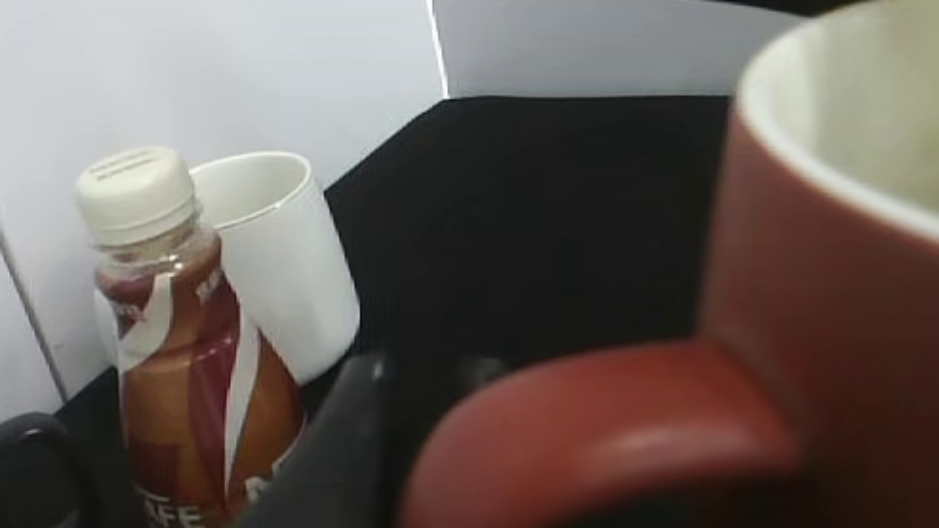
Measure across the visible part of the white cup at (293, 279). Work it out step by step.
Real size ~ 11.4 cm
Edge pixels: (243, 155), (329, 367)
Size in the image = sqrt((329 - 243)**2 + (367 - 155)**2) = 229 px
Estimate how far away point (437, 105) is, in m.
0.705
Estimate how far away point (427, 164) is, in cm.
61.1
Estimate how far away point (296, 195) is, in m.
0.406
